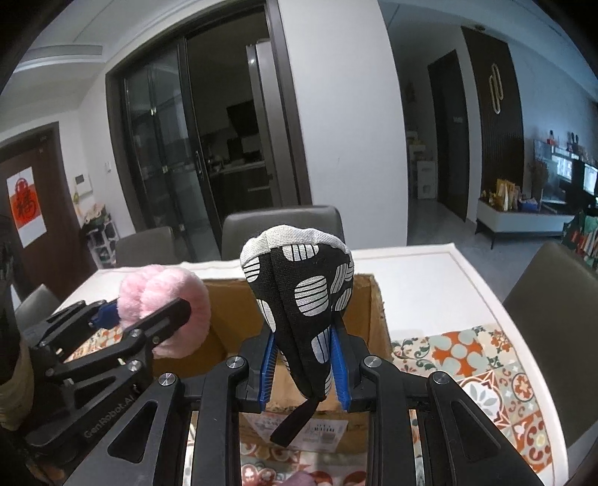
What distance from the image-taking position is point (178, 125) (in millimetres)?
1272

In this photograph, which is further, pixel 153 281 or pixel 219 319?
pixel 219 319

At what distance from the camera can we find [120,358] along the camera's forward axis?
7.9 centimetres

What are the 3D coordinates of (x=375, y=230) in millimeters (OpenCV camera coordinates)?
(453, -167, 1384)

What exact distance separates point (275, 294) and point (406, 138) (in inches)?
52.64

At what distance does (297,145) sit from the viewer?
3.907 feet

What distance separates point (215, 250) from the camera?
1785 mm

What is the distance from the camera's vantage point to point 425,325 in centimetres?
32.7

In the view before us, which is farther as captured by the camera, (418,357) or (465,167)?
(465,167)

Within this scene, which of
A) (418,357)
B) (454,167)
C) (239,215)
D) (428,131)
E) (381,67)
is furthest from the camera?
(428,131)

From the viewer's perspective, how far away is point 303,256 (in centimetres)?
8.7

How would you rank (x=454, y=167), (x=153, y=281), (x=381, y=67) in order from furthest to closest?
1. (x=454, y=167)
2. (x=381, y=67)
3. (x=153, y=281)

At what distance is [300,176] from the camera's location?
1.29 m

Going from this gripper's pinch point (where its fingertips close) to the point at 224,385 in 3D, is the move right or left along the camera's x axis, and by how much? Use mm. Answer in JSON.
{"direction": "left", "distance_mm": 26}

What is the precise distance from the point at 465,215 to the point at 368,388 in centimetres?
292.6

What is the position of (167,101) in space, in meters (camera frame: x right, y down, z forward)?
(-0.981, -1.136, 1.169)

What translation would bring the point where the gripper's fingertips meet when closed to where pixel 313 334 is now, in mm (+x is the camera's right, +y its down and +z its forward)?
(4, -4, -34)

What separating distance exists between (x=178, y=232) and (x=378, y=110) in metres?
1.68

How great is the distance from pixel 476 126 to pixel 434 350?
245.0 centimetres

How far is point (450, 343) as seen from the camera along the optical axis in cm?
28.1

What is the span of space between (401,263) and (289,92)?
111.2 centimetres

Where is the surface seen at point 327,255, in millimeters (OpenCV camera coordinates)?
(10, -1, 92)

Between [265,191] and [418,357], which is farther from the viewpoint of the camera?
[265,191]

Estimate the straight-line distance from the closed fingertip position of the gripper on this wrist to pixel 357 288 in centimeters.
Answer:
11.6

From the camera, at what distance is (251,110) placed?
283.9cm

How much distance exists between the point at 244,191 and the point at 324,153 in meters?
2.36

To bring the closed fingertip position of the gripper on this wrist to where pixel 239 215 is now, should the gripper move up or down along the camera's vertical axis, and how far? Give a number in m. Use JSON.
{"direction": "up", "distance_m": 0.160}
